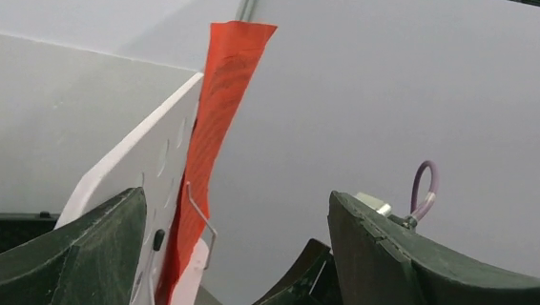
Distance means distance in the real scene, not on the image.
Q: What distance is there between pixel (178, 50) and pixel (153, 27)?
A: It's about 10.1 cm.
Q: distance camera pixel (178, 50)
A: I'd say 98.6 cm.
Q: How far away from the viewer does pixel (158, 21) sit?
A: I'd estimate 90.6 cm.
